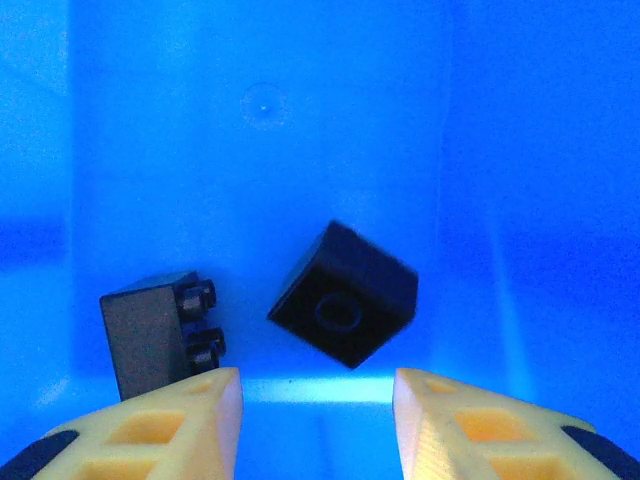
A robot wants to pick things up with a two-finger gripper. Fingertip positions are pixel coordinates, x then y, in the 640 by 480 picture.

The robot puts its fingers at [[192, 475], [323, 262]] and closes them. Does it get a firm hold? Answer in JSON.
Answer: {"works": false, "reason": "misses"}

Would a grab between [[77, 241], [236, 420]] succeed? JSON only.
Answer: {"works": true}

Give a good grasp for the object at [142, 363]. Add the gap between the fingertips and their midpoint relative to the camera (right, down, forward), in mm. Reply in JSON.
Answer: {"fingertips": [[165, 252], [174, 392]], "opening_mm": 46, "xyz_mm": [-46, 26, 126]}

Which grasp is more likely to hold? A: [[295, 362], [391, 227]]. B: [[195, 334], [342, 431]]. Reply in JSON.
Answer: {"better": "A", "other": "misses"}

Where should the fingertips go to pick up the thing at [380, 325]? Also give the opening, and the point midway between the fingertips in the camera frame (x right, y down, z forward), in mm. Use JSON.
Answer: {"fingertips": [[269, 244], [417, 338]], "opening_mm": 58, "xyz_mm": [10, 17, 129]}

